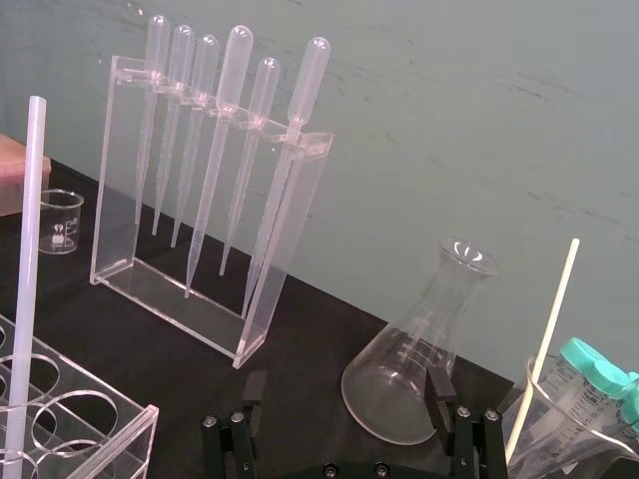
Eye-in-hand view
the surface at (278,94) vs the surface at (20,116), which is further away Answer: the surface at (20,116)
Along the viewing direction, how far away is the surface at (424,118)? Roughly is fine. Answer: about 24 in
The surface at (163,334) or the surface at (78,90), which one's closer? Answer: the surface at (163,334)
Can you tell me whether the surface at (304,378) or the surface at (376,328) is closer to the camera? Answer: the surface at (304,378)
